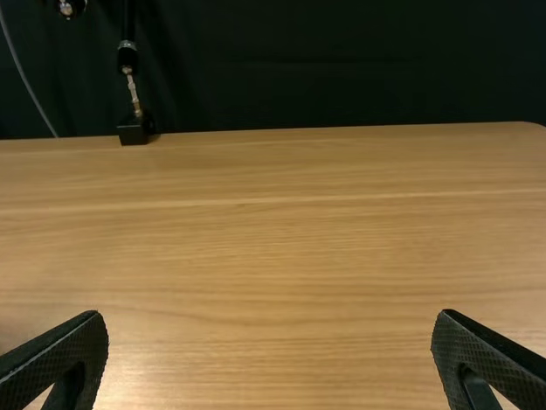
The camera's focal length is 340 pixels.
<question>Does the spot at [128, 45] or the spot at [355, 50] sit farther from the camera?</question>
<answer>The spot at [355, 50]</answer>
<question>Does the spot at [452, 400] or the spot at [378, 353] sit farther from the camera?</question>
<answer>The spot at [378, 353]</answer>
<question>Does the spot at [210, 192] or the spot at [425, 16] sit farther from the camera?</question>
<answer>The spot at [425, 16]</answer>
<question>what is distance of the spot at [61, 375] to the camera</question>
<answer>Around 76 mm</answer>
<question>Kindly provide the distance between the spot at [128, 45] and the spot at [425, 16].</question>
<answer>Around 520 mm</answer>
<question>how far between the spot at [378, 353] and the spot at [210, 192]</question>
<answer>Around 279 mm</answer>
